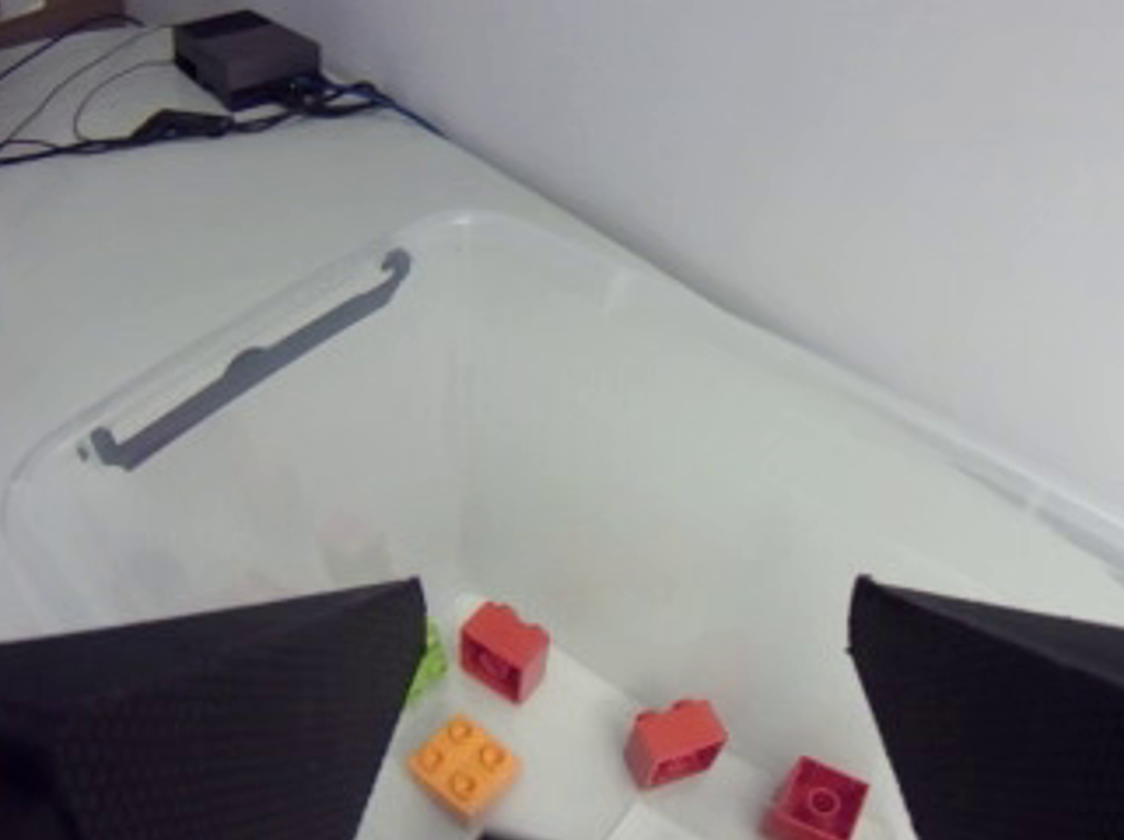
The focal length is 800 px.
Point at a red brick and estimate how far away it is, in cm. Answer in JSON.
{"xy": [495, 649], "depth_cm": 29.6}
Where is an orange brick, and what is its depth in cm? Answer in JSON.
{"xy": [467, 757], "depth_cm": 26.8}
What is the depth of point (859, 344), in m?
0.514
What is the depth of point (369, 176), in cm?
65.2
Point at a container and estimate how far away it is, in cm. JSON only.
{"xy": [782, 379], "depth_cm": 22.8}
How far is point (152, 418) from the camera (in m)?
0.184
